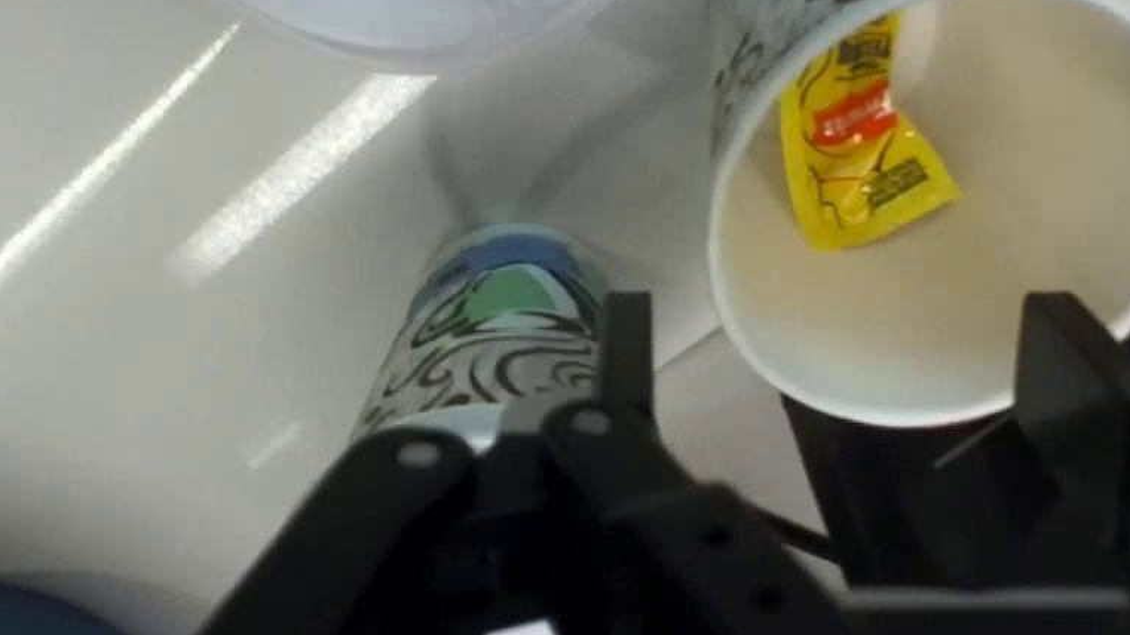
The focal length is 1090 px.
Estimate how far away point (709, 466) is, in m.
0.362
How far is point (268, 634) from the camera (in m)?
0.090
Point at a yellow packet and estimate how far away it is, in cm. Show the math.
Location: (866, 171)
Opposite edges: (784, 160), (907, 118)
Apparent size = √((907 − 784)² + (160 − 118)²) = 130 px
Actual size ≈ 3.0 cm
Depth = focal length × actual size / apparent size = 1090 × 3.0 / 130 = 25.2 cm
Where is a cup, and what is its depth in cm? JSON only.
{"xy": [1037, 82], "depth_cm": 23.8}
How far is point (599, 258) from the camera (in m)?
0.321
